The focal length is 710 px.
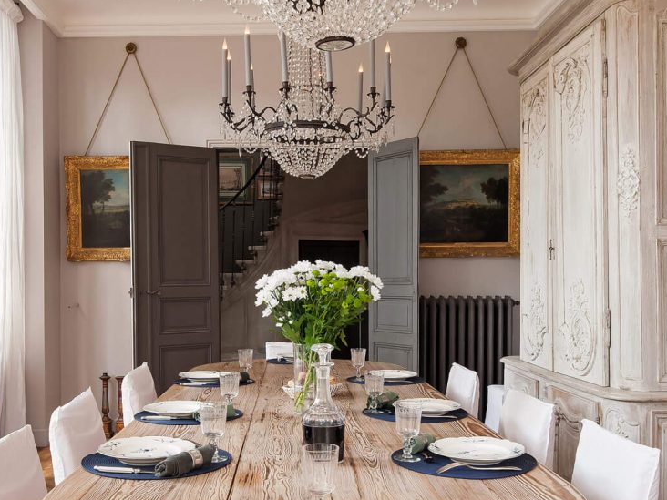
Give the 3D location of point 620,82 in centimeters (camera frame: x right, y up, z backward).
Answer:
(131, 76, -341)

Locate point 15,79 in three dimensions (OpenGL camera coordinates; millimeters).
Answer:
(-2319, 1238, -5095)

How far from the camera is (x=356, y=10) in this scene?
7.76 ft

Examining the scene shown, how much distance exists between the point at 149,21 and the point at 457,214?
9.56ft

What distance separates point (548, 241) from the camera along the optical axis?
13.8ft

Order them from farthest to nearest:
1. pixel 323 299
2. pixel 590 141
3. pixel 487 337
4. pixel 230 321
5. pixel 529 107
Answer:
pixel 230 321, pixel 487 337, pixel 529 107, pixel 590 141, pixel 323 299

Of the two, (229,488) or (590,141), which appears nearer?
(229,488)

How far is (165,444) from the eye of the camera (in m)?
1.98

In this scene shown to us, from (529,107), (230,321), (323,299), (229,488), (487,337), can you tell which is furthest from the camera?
(230,321)

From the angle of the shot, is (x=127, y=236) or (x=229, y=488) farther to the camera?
(x=127, y=236)

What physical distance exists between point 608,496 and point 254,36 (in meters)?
4.79

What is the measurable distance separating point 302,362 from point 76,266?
138 inches

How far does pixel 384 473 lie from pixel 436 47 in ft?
15.2

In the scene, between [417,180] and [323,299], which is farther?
[417,180]

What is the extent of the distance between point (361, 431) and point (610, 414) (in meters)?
1.60

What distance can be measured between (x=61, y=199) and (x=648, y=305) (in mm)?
4409

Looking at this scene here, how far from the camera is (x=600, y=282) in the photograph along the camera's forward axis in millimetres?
3530

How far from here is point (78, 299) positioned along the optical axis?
5667 mm

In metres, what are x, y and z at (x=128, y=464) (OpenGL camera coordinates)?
(-0.54, -0.56, -1.79)

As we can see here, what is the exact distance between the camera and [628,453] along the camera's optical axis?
174 cm

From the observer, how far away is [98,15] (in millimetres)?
5718

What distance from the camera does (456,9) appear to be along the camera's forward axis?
5.76 meters

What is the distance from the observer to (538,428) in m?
2.33
